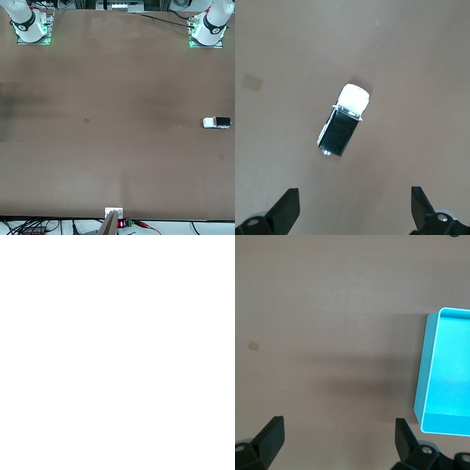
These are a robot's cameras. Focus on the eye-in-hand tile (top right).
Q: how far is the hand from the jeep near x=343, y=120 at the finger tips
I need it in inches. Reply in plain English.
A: The Euclidean distance from the gripper fingertips to the jeep near x=343, y=120 is 6.9 inches.
